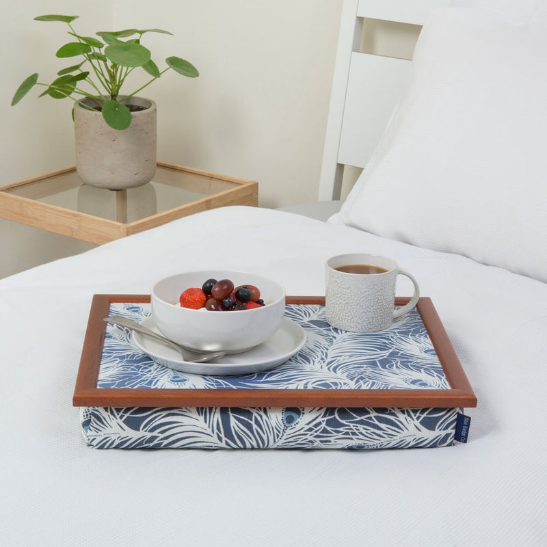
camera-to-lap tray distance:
3.8 feet
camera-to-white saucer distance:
4.1 feet
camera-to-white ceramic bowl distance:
4.0 feet
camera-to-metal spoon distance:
4.2 feet
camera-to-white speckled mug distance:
4.5 feet
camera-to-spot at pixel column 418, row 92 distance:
6.5 feet
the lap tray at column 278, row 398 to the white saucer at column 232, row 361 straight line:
0.3 feet
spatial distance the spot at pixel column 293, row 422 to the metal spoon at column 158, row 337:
0.7 feet
